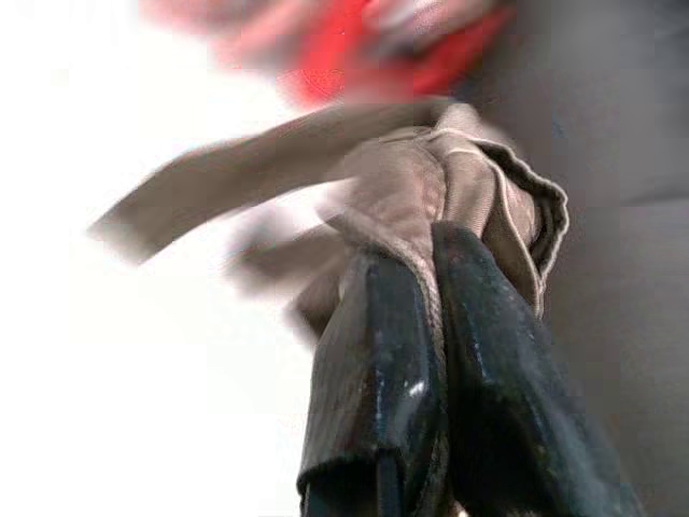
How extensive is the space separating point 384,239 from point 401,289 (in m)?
0.012

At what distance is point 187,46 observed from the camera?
866 mm

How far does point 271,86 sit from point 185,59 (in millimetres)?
178

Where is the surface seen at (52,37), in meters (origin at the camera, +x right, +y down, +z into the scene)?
(-0.534, -0.405, 0.792)

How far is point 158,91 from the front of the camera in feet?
2.674

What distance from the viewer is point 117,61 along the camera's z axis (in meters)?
0.809

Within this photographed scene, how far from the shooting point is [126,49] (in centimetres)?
81.8

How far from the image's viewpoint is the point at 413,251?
7.2cm

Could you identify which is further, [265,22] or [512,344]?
[265,22]

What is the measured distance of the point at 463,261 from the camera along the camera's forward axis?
0.069 metres

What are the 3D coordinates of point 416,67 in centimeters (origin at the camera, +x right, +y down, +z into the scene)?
(15.7, -41.5, 94.4)

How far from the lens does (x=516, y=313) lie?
0.201 feet

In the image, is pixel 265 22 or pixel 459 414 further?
pixel 265 22

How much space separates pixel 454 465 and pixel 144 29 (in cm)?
99.8

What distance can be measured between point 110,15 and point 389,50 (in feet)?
1.800

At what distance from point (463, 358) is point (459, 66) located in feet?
3.284

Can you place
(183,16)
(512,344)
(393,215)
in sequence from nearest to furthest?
(512,344) → (393,215) → (183,16)

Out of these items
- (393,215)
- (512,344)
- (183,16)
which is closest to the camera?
(512,344)

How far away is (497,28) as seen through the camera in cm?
88.5

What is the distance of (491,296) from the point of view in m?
0.063

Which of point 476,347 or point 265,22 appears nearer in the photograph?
point 476,347

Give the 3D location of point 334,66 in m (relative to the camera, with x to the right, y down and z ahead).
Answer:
(-0.021, -0.416, 0.941)
